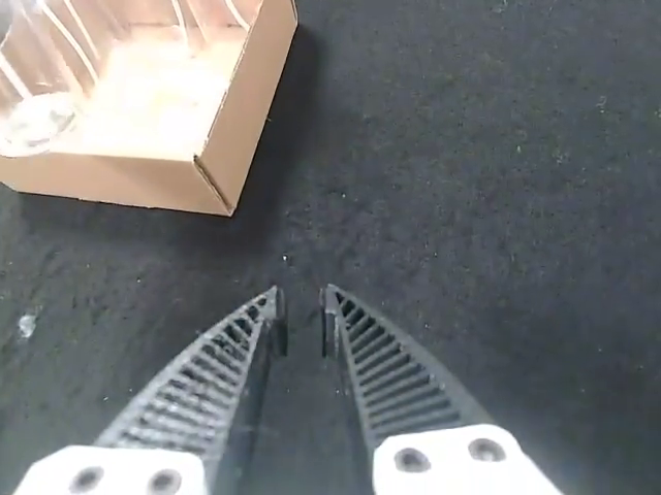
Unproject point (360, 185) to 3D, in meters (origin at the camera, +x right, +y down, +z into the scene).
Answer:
(0.018, -0.028, 0.232)

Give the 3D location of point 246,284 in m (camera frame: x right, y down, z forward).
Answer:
(-0.037, 0.020, 0.221)

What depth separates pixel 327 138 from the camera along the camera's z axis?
0.815 ft

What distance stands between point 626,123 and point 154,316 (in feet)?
0.781

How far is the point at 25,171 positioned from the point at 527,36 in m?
0.273

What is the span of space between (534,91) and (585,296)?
0.108 metres

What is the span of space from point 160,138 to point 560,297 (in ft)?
0.704

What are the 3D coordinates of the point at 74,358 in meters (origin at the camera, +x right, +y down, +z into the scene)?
(-0.117, 0.055, 0.222)

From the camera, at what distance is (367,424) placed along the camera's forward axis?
0.088 meters

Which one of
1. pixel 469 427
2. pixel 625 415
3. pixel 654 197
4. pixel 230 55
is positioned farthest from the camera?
pixel 230 55

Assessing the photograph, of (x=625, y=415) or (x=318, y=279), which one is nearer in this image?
(x=625, y=415)

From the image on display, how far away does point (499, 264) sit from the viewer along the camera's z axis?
20.0 centimetres

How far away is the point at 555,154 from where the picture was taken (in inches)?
8.55

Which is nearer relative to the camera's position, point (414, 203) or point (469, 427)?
point (469, 427)

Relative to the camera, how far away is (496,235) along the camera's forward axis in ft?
0.676

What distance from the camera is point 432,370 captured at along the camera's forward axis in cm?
9.8

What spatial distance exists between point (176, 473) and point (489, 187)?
0.605ft

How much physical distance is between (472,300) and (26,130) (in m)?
0.253

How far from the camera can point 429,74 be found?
25.3 cm

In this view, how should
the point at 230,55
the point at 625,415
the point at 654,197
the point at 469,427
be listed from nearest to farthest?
the point at 469,427 → the point at 625,415 → the point at 654,197 → the point at 230,55

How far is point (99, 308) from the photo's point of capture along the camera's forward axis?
0.231 m

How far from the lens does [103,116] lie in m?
0.278

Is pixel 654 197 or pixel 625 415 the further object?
pixel 654 197
